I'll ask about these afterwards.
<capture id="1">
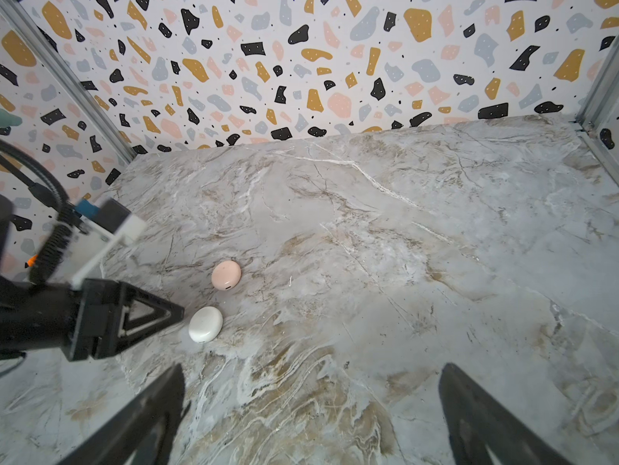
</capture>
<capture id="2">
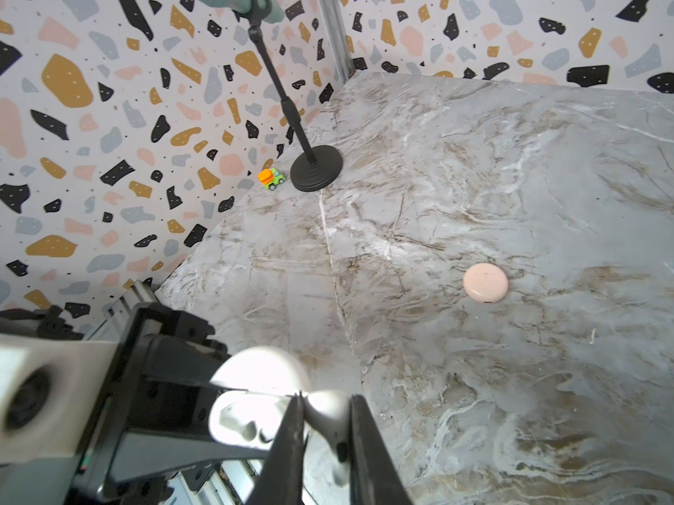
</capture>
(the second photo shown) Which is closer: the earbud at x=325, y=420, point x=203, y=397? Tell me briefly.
The closer one is the earbud at x=325, y=420.
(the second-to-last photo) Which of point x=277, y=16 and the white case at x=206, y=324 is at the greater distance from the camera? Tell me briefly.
The more distant is point x=277, y=16.
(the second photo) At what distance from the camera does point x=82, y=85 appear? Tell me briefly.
Estimated at 43.5 centimetres.
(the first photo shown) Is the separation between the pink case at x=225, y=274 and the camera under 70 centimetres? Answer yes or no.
yes
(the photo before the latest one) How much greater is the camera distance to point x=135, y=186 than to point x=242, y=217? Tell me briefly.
Something like 17.6 centimetres.
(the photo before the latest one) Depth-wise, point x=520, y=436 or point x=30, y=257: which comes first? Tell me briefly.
It's point x=520, y=436.
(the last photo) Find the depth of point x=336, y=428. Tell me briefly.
Somewhere near 8.3 centimetres.
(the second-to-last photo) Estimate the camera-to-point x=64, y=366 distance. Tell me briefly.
41.6 centimetres, roughly.
